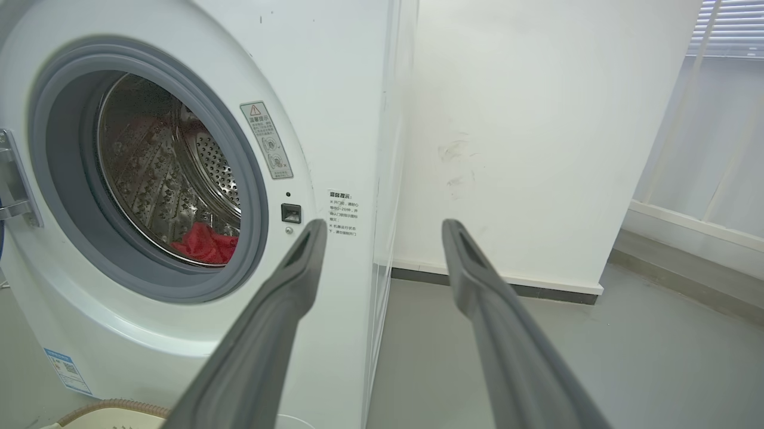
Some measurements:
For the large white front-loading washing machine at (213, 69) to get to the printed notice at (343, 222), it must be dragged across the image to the right.
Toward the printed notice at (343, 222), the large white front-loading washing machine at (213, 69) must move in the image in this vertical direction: down.
